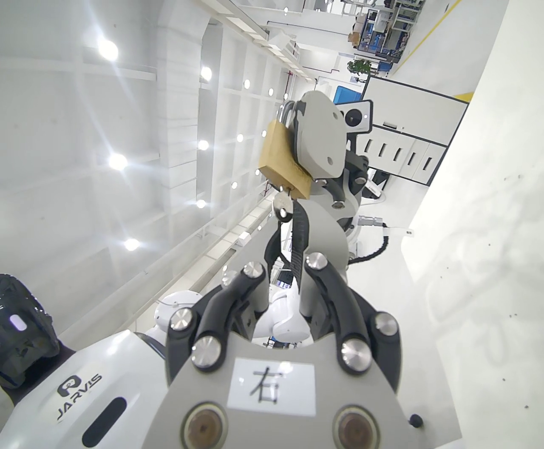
> What distance separates the padlock at pixel (282, 157) from the point at (321, 33)?
5.95 m.
> Depth of the padlock at pixel (282, 157) from the viewer?
0.12 m.
> Need depth of the point at (183, 205) from the camera.
4.20 m.
> Less than 7 m between the lens and the point at (207, 90)? Return a boolean.
True
> What's the camera depth reading for the point at (485, 331)?
0.21 m.
> distance the point at (159, 66) and the point at (485, 331)
4.28 m.
> what is distance of the point at (442, 109) to the camera
1.32 m.
> Find the depth of the point at (159, 66).
3.08 m.
